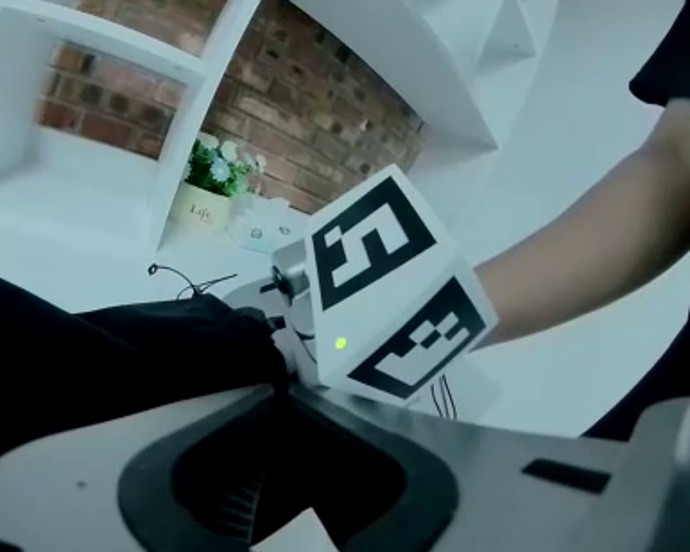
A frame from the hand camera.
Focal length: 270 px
Query: If I'm looking through this camera, how far away is the surface at (484,375) in centimetres? Tell me briefly.
Result: Depth: 62.5 cm.
Query: Compared with the surface at (441,267), is the surface at (264,112) farther from the camera?
Result: Yes
Query: the depth at the surface at (436,262) in centimetres? Tell me briefly.
Result: I'd say 8.7 cm.
Query: Figure out the depth difference between the surface at (264,189) and the closer surface at (371,289)
Measure in centimetres. Tell me briefly.
Result: Just about 59.0 cm.
